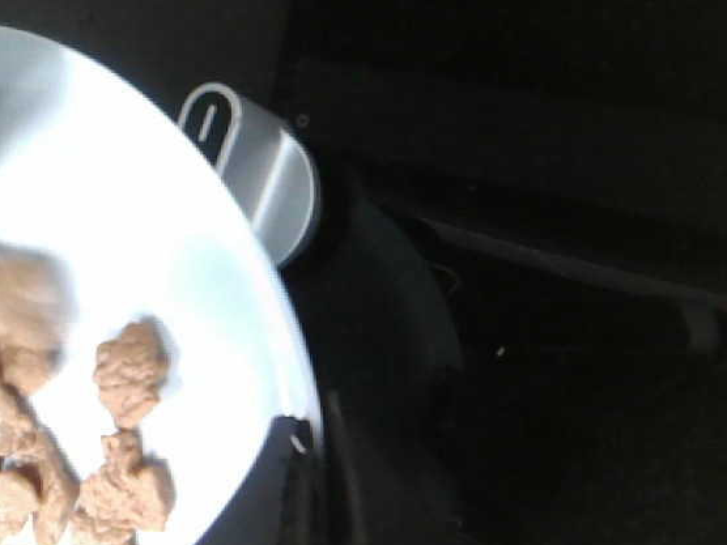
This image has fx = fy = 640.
the meat seen at x=131, y=361 width (real) = 2 centimeters
true distance the plate seen at x=76, y=174 to the meat seen at x=131, y=361 = 4 centimeters
